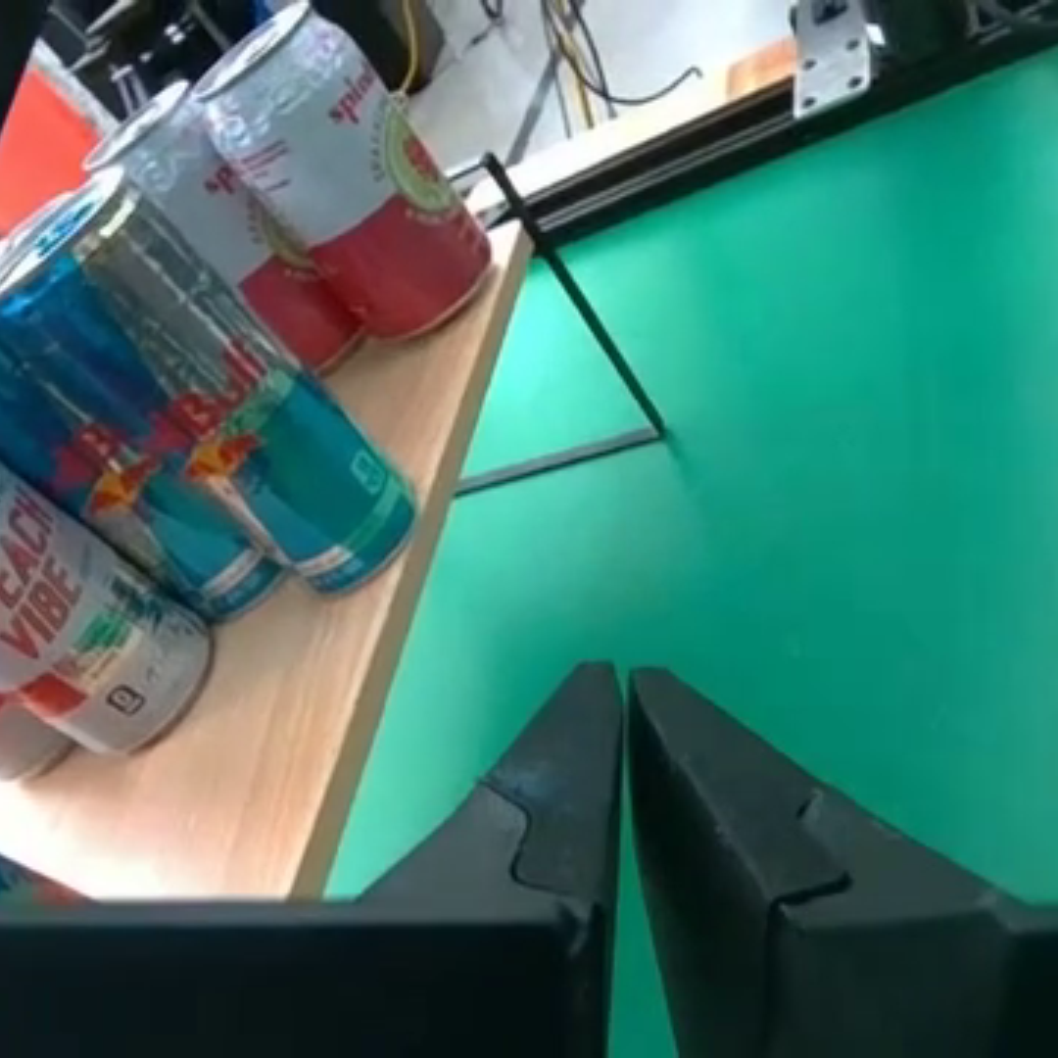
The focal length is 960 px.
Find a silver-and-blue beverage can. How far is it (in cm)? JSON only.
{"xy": [130, 327], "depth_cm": 24.7}
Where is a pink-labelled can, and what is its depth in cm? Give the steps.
Pixel: (312, 133)
Edge pixels: (289, 226), (410, 124)
Apparent size = √((410 − 289)² + (226 − 124)²) = 158 px
Actual size ≈ 6.0 cm
Depth = focal length × actual size / apparent size = 960 × 6.0 / 158 = 36.5 cm
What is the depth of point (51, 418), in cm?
27.7
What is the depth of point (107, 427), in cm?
27.1
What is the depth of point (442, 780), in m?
0.455
